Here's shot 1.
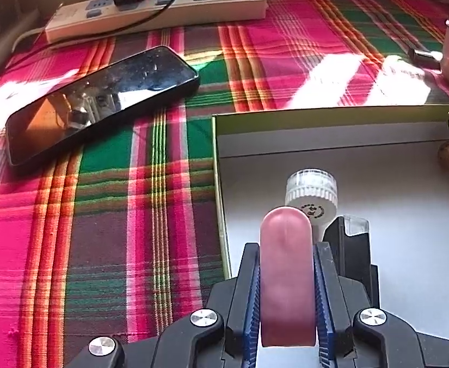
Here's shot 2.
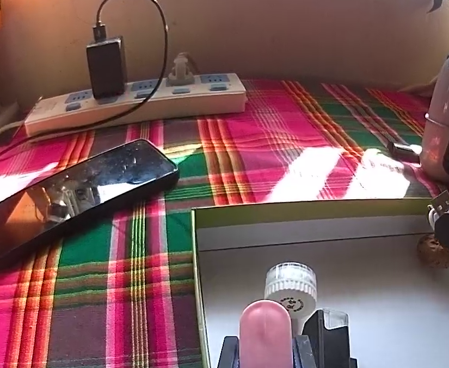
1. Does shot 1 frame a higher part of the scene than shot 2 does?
no
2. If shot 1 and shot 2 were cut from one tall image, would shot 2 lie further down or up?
up
